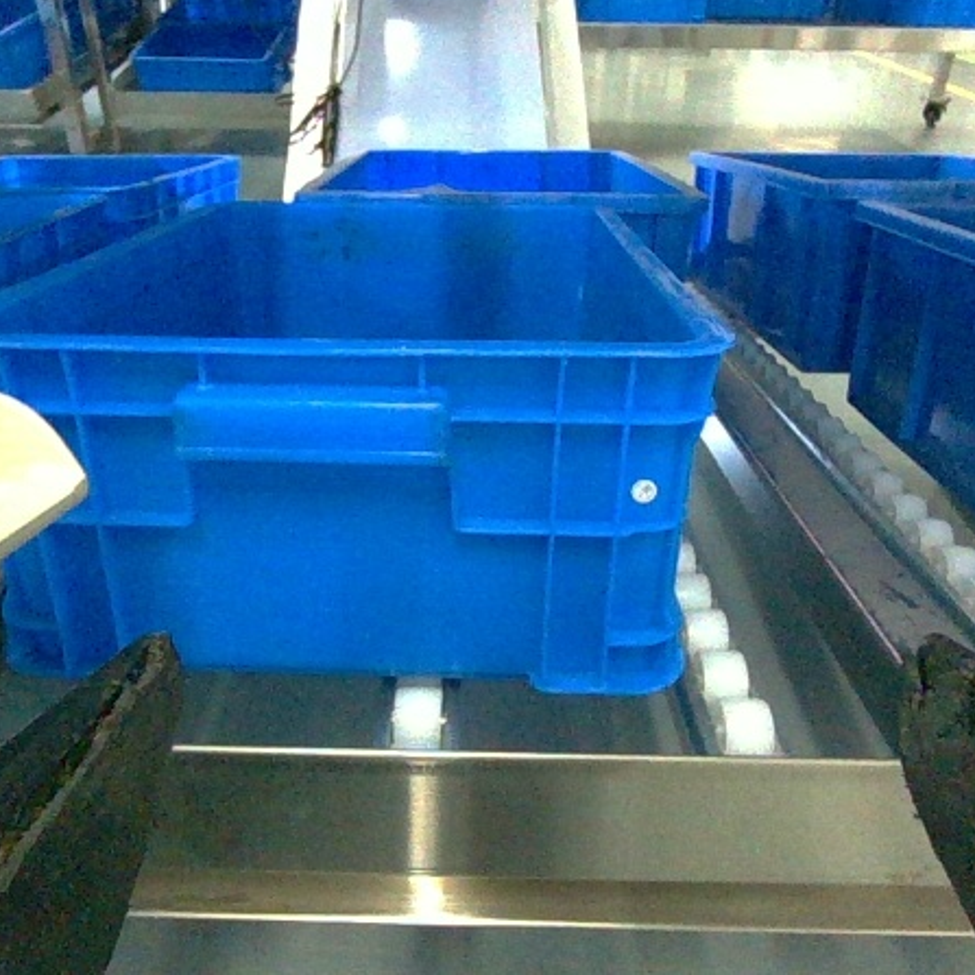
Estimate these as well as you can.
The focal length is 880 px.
In the photo, the blue crate at pixel 354,430 is found to the left of the gripper.
Measured along the approach axis, the fingertips are short of the blue crate at pixel 354,430 by 21.1 cm.
